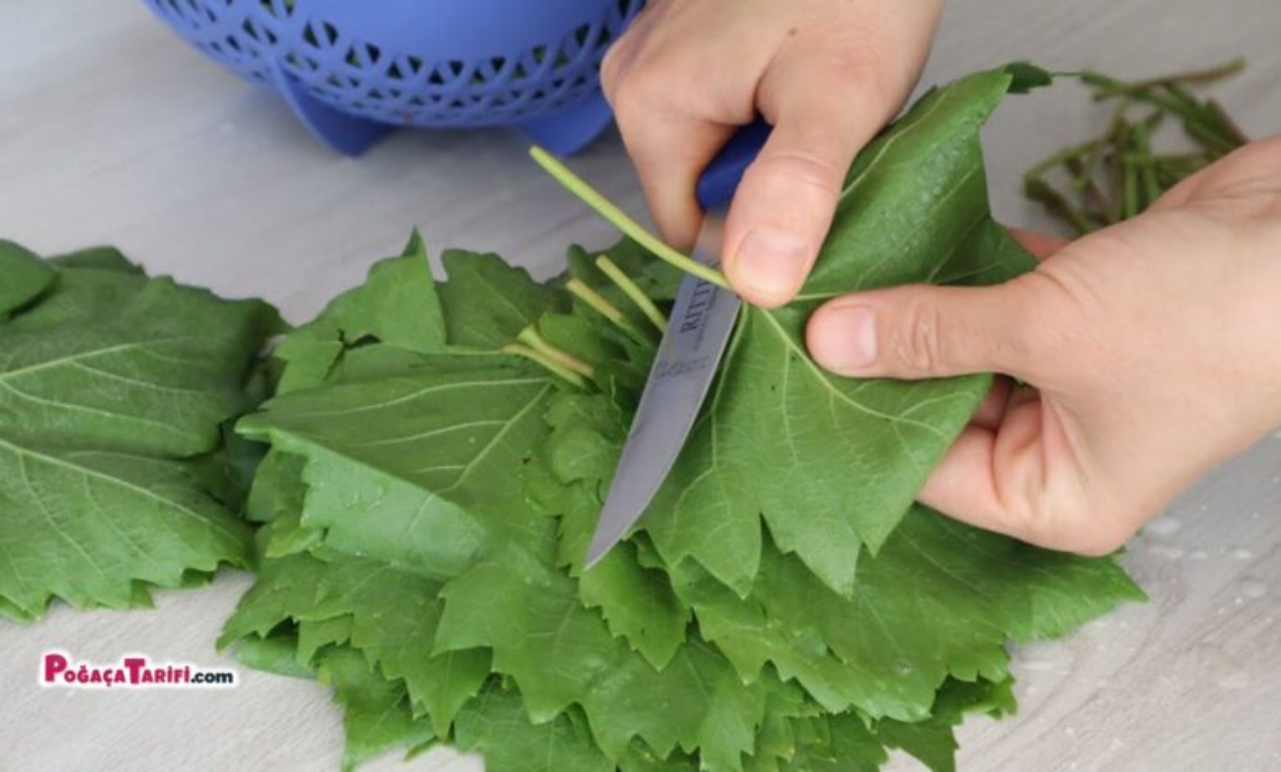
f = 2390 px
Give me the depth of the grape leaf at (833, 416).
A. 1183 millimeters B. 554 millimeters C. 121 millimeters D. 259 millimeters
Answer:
B
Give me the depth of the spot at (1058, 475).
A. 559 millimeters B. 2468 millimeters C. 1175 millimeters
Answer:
A
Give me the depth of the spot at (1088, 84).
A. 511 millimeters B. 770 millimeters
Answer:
B
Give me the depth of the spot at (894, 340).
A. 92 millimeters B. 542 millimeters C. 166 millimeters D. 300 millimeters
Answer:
B
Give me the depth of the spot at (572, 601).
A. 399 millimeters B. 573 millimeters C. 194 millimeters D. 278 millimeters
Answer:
B
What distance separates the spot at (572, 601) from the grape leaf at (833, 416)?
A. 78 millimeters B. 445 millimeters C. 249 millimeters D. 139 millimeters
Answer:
A
